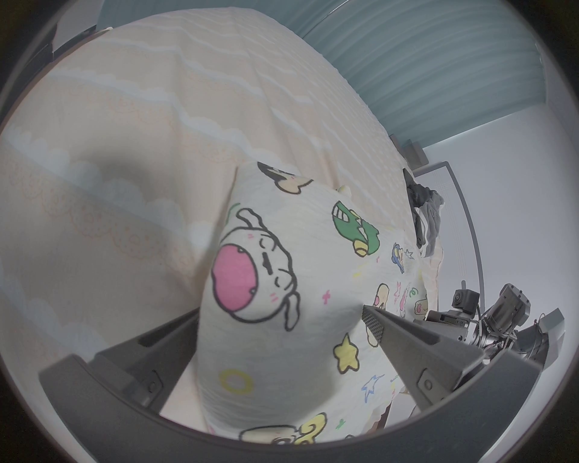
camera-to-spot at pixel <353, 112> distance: 16.1 in
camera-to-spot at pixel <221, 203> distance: 3.5 in
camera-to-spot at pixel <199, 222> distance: 3.1 in
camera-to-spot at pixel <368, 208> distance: 9.4 in
